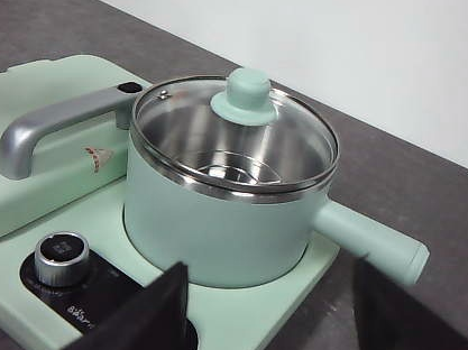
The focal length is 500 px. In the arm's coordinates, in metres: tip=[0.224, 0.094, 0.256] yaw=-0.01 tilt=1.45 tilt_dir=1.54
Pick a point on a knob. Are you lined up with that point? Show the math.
Knob: at (62, 264)
Going straight down, the gripper lands: below the picture
Offset right in the picture ~ -0.106 m
Offset up in the picture ~ 0.158 m
Picture right, in the arm's axes = (cos(yaw), sin(yaw)) = (cos(-0.01), sin(-0.01)) = (1.000, -0.010)
Picture up, in the arm's axes = (-sin(yaw), cos(yaw)) = (0.010, 1.000)
Move = offset right * picture right + offset up * picture up = -0.106 * (1.000, -0.010) + 0.158 * (0.010, 1.000) = (-0.104, 0.159) m
Goal = tip + move = (0.224, 0.094) + (-0.104, 0.159) = (0.120, 0.253) m
Length of the move = sqrt((-0.104)**2 + 0.159**2) = 0.190 m
Lined up (within 0.02 m)? 0.190 >= 0.02, so no
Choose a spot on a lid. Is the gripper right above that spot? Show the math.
Lid: at (239, 119)
Going straight down, the gripper lands: below the picture
Offset right in the picture ~ -0.010 m
Offset up in the picture ~ 0.227 m
Picture right, in the arm's axes = (cos(yaw), sin(yaw)) = (cos(-0.01), sin(-0.01)) = (1.000, -0.010)
Picture up, in the arm's axes = (-sin(yaw), cos(yaw)) = (0.010, 1.000)
Move = offset right * picture right + offset up * picture up = -0.010 * (1.000, -0.010) + 0.227 * (0.010, 1.000) = (-0.008, 0.227) m
Goal = tip + move = (0.224, 0.094) + (-0.008, 0.227) = (0.216, 0.321) m
Length of the move = sqrt((-0.008)**2 + 0.227**2) = 0.227 m
Lined up (within 0.02 m)? 0.227 >= 0.02, so no
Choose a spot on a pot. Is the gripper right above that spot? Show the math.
Pot: at (234, 158)
Going straight down, the gripper lands: below the picture
Offset right in the picture ~ -0.008 m
Offset up in the picture ~ 0.286 m
Picture right, in the arm's axes = (cos(yaw), sin(yaw)) = (cos(-0.01), sin(-0.01)) = (1.000, -0.010)
Picture up, in the arm's axes = (-sin(yaw), cos(yaw)) = (0.010, 1.000)
Move = offset right * picture right + offset up * picture up = -0.008 * (1.000, -0.010) + 0.286 * (0.010, 1.000) = (-0.005, 0.286) m
Goal = tip + move = (0.224, 0.094) + (-0.005, 0.286) = (0.219, 0.380) m
Length of the move = sqrt((-0.005)**2 + 0.286**2) = 0.286 m
Lined up (within 0.02 m)? 0.286 >= 0.02, so no
